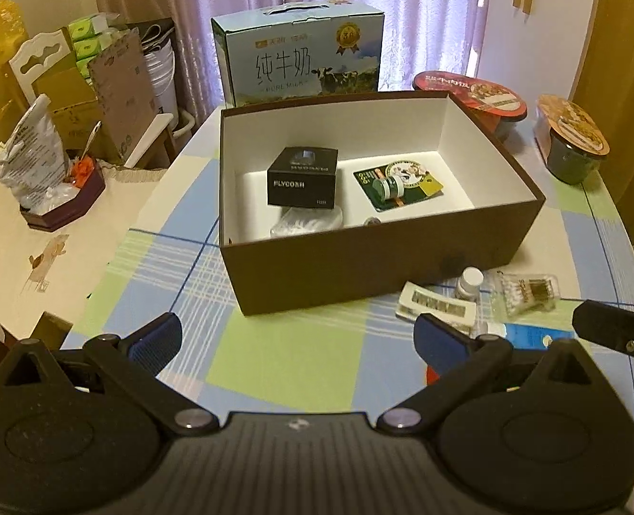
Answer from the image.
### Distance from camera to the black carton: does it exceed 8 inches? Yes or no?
Yes.

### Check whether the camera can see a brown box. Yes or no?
Yes.

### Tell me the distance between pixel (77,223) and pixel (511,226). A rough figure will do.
About 40 inches apart.

